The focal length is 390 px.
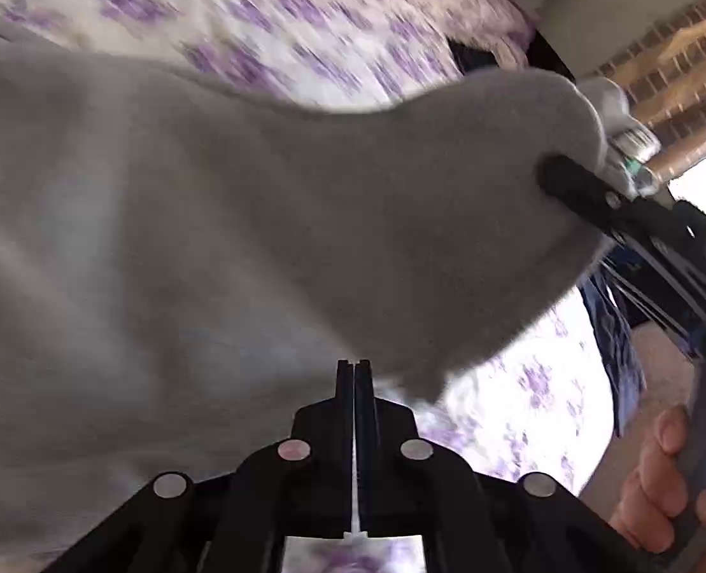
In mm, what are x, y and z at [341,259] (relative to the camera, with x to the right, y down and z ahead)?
(-5, -12, 174)

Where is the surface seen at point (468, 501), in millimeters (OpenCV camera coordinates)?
(21, 39, 62)

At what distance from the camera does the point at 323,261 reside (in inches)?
6.71

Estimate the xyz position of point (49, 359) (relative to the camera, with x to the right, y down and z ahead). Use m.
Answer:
(-0.095, 0.024, 0.094)

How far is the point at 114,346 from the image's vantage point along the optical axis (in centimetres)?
11.1

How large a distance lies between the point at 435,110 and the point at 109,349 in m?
0.171

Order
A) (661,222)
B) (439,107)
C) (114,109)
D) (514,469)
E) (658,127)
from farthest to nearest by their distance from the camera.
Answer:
(658,127) > (514,469) > (439,107) > (114,109) > (661,222)

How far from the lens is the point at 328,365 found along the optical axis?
0.525 ft

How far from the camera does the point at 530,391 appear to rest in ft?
0.954

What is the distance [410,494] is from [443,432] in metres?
0.141

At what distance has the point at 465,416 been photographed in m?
0.218

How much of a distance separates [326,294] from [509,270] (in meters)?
0.081

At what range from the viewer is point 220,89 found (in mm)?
165

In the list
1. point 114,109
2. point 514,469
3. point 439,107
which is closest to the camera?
point 114,109

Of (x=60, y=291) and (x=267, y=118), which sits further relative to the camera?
(x=267, y=118)

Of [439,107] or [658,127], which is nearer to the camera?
[439,107]

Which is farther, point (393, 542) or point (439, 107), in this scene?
point (439, 107)

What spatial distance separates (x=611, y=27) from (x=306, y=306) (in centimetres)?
105.7

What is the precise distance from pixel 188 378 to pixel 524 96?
18.3 cm

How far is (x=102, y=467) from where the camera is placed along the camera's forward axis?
3.71 inches

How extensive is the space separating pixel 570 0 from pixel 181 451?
1157 mm

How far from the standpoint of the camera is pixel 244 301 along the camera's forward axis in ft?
0.480

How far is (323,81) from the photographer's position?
26.7cm
